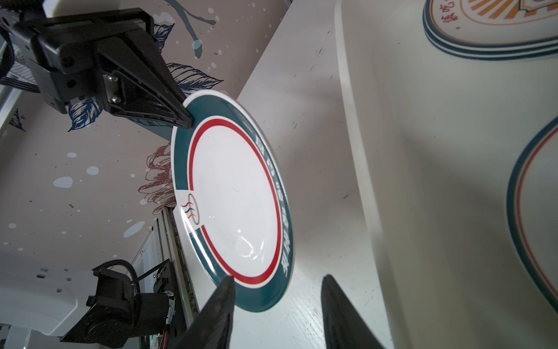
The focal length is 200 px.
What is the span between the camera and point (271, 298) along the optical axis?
0.15 m

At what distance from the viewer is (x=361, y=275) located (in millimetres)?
199

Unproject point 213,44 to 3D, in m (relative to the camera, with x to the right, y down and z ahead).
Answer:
(-0.181, -0.337, 0.538)

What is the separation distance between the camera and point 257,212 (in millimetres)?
158

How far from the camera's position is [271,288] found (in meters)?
0.15

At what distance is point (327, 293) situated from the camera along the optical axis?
3.27 inches

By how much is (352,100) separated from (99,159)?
2.013ft

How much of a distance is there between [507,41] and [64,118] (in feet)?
2.37

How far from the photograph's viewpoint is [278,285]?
0.14 metres

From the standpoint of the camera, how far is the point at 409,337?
0.09 metres

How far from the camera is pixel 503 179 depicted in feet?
0.50

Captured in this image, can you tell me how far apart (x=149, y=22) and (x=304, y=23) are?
1.243ft

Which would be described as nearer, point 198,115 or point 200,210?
point 198,115

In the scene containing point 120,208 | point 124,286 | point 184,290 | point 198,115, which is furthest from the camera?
point 120,208

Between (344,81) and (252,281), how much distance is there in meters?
0.18

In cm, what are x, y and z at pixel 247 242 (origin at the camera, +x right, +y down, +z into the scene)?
(-2.8, 5.6, 17.4)

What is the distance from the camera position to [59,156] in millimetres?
453

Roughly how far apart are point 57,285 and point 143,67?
302mm

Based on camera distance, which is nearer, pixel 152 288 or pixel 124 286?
pixel 124 286

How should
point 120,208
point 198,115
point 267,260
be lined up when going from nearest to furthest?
point 267,260
point 198,115
point 120,208

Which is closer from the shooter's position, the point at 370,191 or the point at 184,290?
the point at 370,191

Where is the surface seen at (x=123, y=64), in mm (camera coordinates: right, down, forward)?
(-122, -81, 153)

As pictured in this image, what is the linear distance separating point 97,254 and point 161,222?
19.6 cm
